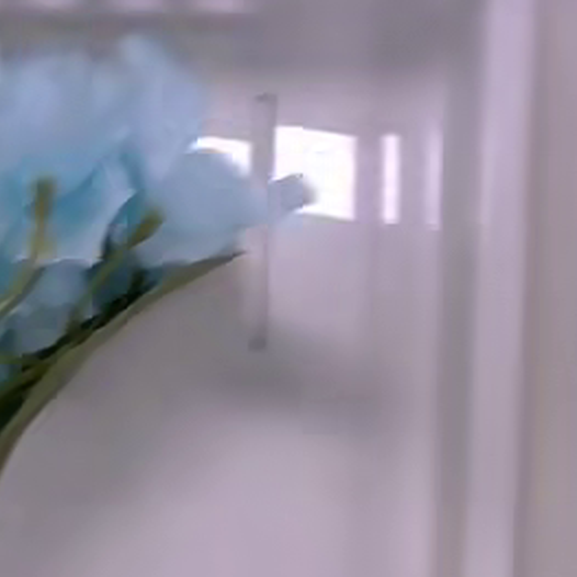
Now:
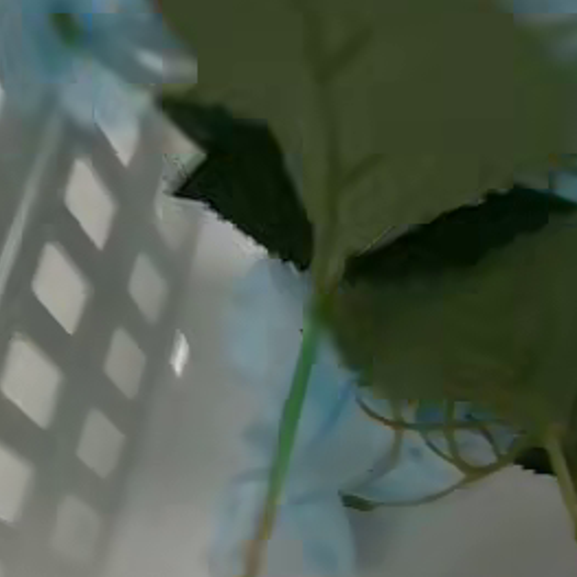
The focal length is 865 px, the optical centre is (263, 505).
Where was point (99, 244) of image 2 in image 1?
out of view
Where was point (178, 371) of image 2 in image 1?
out of view
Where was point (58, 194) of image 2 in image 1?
out of view
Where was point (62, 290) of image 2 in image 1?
out of view
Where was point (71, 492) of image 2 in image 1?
out of view
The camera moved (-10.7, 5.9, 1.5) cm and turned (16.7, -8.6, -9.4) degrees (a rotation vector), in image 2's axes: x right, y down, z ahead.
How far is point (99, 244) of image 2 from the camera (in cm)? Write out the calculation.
Match in image 1: out of view, so can't triangulate
Depth by eye ≈ 22.7 cm
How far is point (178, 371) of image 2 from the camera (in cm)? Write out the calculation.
Match in image 1: out of view, so can't triangulate
Depth by eye ≈ 27.3 cm
